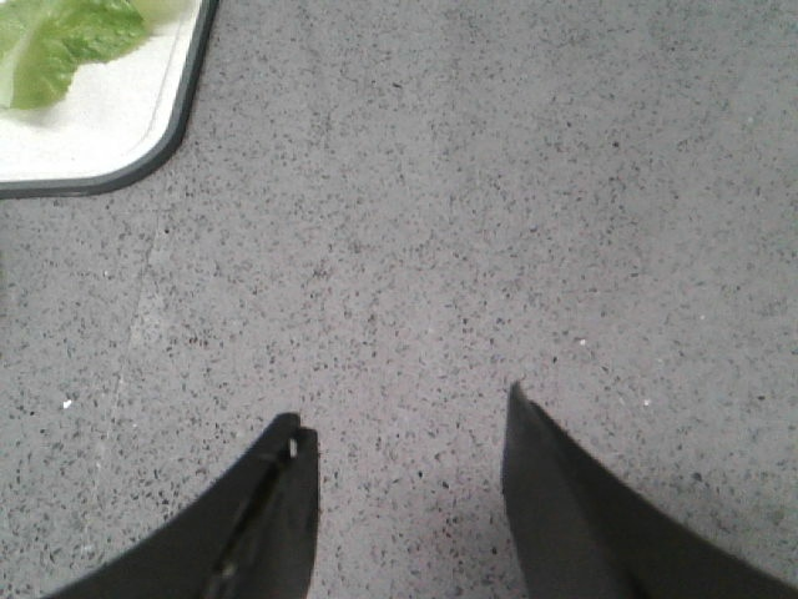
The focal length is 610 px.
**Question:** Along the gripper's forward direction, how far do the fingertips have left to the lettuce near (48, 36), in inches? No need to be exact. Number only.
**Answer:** 11

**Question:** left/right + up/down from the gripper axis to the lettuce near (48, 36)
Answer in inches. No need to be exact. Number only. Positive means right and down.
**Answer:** [-8, -3]

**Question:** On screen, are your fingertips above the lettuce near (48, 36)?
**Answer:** no

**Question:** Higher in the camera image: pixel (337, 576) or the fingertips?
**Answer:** the fingertips

